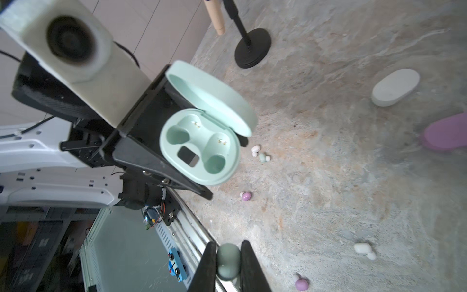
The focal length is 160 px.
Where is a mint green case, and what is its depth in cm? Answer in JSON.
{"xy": [202, 129], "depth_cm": 11.9}
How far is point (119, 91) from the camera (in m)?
0.138
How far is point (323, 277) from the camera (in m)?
0.280
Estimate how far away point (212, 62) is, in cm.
59.8
